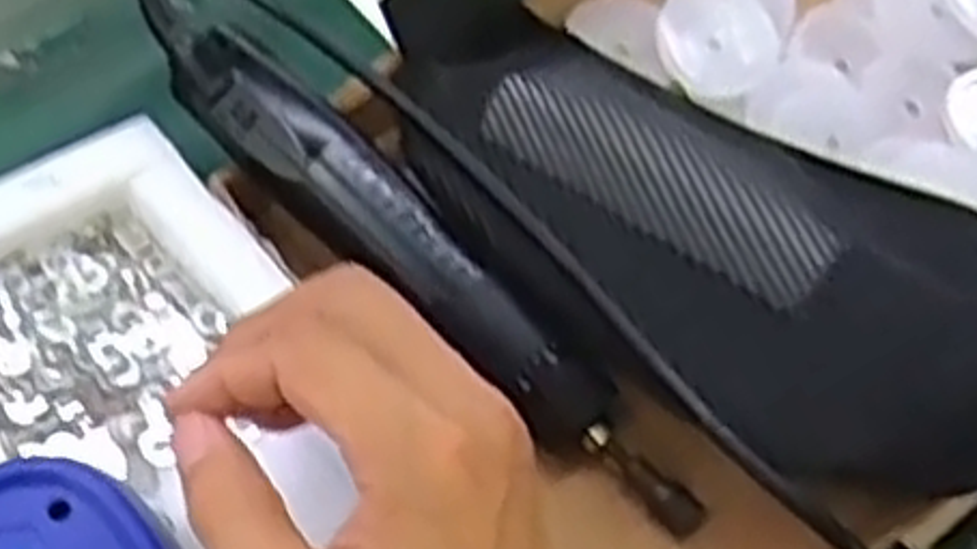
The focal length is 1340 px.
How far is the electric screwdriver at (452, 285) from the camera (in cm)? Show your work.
Edge pixels: (184, 46), (704, 519)
True span across the view ~ 25.4 cm
Apparent span = sqrt((704 - 184)**2 + (519 - 46)**2) = 703 px
Depth = focal length * true span / apparent span = 1340 * 25.4 / 703 = 48.4 cm
